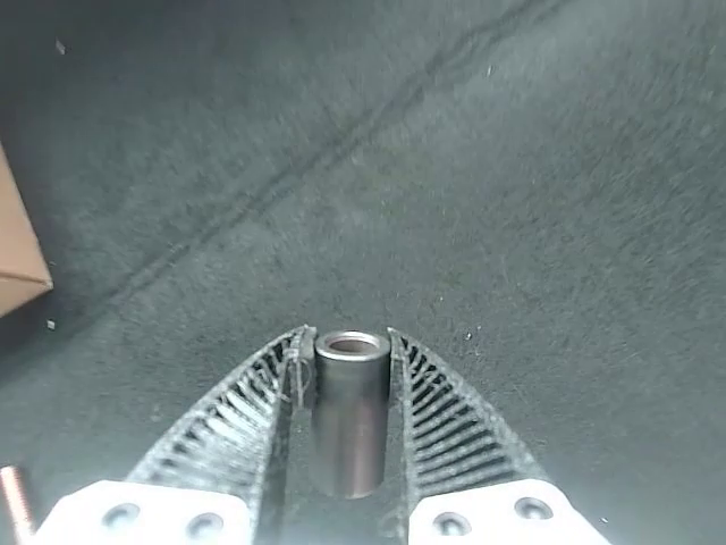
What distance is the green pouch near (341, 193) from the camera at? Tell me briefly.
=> I don't see the green pouch anywhere in the frame.
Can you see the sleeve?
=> yes
